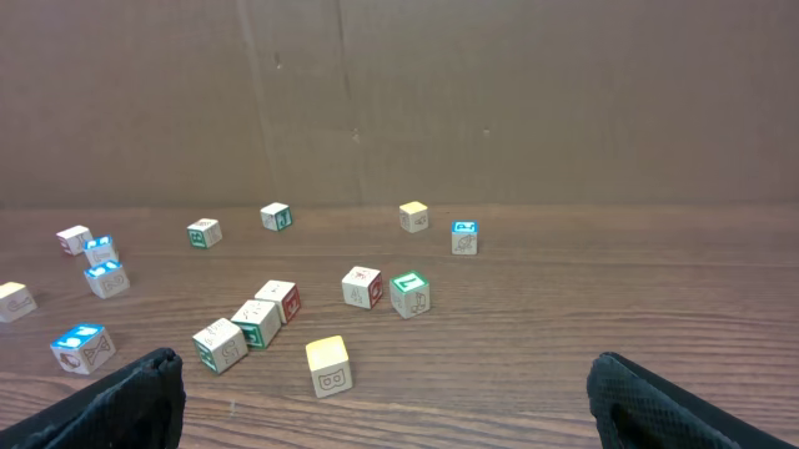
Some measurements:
gripper pushed 40 centimeters where it points... still short of the blue-faced cube located at (84, 348)?
a) No
b) Yes

a) No

How far in the gripper's pointing direction does the leaf-marked pale cube located at (326, 351) lie beyond the fingertips?
a) 17.6 centimeters
b) 34.8 centimeters

a) 17.6 centimeters

I'm aiming for the blue-faced cube located at (84, 348): left or right from here?
a) left
b) right

a) left

In order to align with the leaf-marked pale cube located at (326, 351), should the arm translate left or right?
a) right
b) left

b) left

